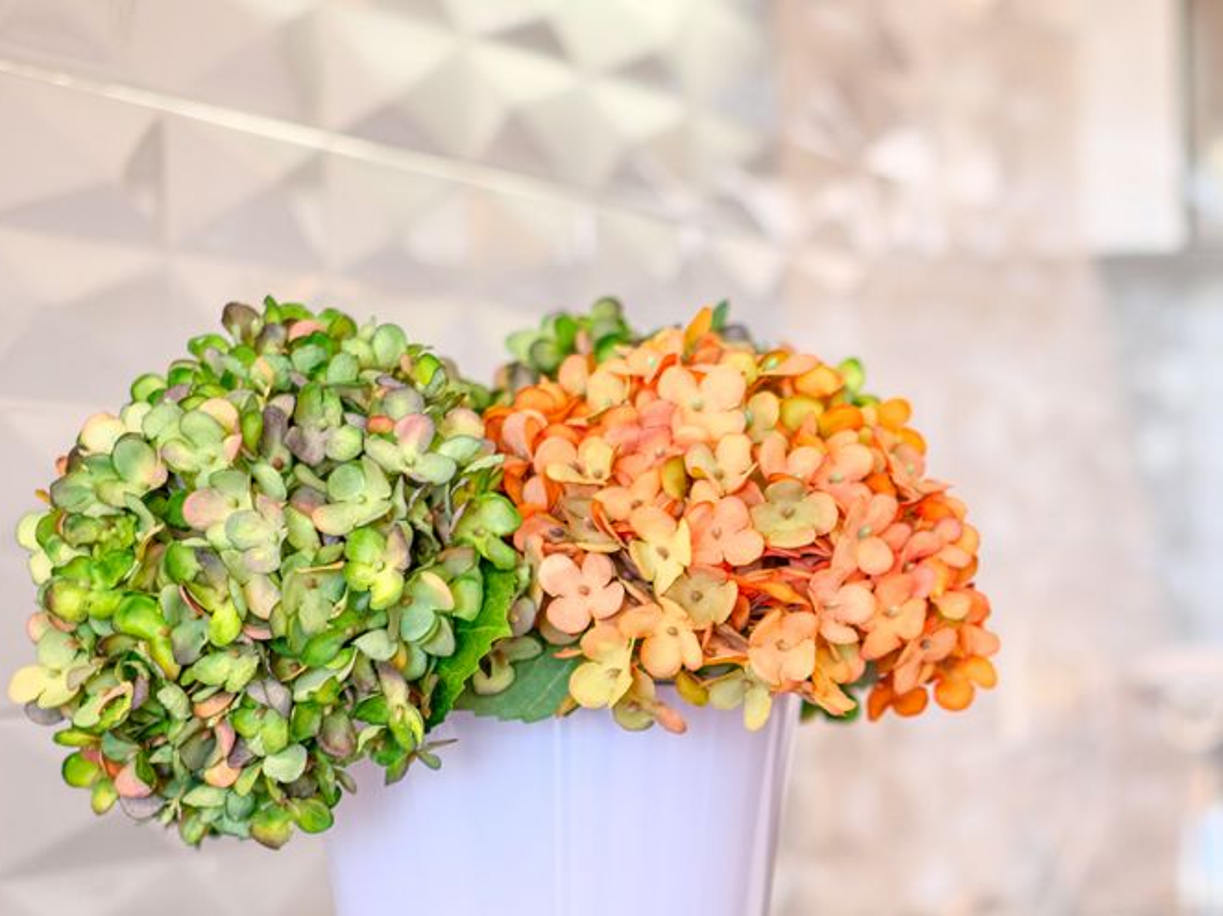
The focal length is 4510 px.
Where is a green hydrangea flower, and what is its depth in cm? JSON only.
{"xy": [265, 573], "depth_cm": 145.4}
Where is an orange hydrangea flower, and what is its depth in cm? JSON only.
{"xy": [736, 534], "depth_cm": 151.0}
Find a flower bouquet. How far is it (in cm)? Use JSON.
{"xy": [532, 811], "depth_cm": 155.6}
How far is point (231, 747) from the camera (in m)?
1.477
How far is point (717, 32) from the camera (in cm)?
251.8
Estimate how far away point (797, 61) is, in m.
2.643
